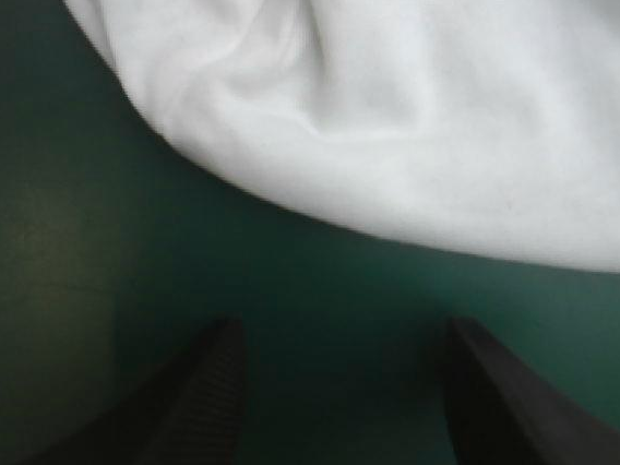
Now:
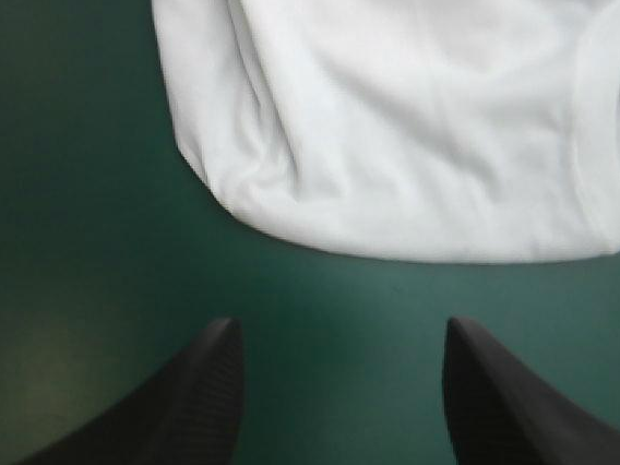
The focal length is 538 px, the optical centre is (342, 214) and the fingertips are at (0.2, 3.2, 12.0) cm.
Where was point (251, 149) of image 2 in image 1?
[224, 3]
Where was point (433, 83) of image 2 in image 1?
out of view
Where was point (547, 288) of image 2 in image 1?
out of view
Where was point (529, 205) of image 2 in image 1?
out of view
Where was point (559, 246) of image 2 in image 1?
out of view
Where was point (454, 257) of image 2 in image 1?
out of view
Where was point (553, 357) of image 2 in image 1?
out of view
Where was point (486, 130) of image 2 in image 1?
out of view
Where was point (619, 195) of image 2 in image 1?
out of view
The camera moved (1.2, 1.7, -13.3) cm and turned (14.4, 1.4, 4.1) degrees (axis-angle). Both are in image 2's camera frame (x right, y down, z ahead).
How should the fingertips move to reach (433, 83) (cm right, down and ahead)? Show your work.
Same point in image 1: out of view, so can't triangulate
Depth ~ 24.5 cm
Right of the camera = (x - centre x) * depth / focal length = (433 - 342) * 24.5 / 538 = 4.1 cm
Down from the camera = (y - centre y) * depth / focal length = (83 - 214) * 24.5 / 538 = -6.0 cm
Offset = (right, down, depth) - fingertips = (4.1, -6.0, 24.5) - (0.2, 3.2, 12.0) = (3.9, -9.2, 12.5) cm
Is that point where the fingertips would close? no
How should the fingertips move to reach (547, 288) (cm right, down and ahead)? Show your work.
Same point in image 1: out of view, so can't triangulate
Depth ~ 25.5 cm
Right of the camera = (x - centre x) * depth / focal length = (547 - 342) * 25.5 / 538 = 9.7 cm
Down from the camera = (y - centre y) * depth / focal length = (288 - 214) * 25.5 / 538 = 3.5 cm
Offset = (right, down, depth) - fingertips = (9.7, 3.5, 25.5) - (0.2, 3.2, 12.0) = (9.5, 0.3, 13.5) cm
Is that point where the fingertips would close? no
